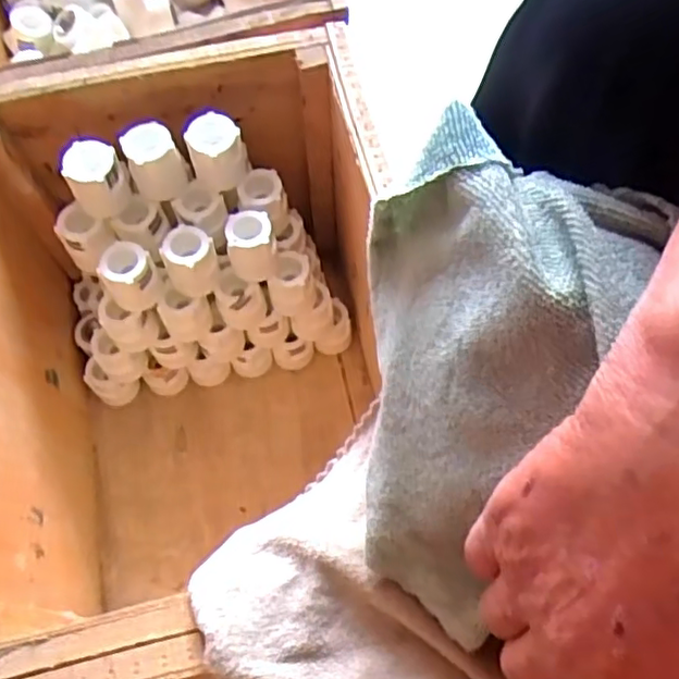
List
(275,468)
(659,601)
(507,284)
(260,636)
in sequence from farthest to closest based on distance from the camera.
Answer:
(275,468) → (260,636) → (507,284) → (659,601)

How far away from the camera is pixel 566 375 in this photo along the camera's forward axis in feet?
0.77

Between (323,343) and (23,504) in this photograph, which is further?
(323,343)

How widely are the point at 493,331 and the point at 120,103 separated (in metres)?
0.43

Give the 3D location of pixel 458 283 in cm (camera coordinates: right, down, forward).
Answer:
(4.5, -2.1, 25.9)

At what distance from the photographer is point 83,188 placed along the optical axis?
0.53 m

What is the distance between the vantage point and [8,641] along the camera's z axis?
0.34 meters

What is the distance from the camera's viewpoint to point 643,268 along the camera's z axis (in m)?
0.24

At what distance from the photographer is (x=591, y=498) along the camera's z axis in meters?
0.17

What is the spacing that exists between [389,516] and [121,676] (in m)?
0.16

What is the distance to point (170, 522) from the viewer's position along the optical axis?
2.085 feet

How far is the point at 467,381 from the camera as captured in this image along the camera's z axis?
0.25 metres

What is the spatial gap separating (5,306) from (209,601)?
0.30 meters

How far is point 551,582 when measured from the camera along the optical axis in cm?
18.7

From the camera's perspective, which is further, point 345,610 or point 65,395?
point 65,395

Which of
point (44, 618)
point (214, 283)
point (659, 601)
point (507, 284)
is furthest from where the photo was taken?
point (214, 283)

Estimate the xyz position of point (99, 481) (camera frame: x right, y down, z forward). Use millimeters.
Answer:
(-229, 135, 653)

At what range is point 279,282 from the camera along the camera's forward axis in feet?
1.90

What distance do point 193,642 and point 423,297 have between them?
20.9 centimetres

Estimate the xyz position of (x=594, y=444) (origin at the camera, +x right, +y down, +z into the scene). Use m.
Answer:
(0.064, 0.026, 0.171)

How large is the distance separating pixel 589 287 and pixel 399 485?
11.6cm

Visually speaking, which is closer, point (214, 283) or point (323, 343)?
point (214, 283)

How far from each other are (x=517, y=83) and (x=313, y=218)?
0.43 metres
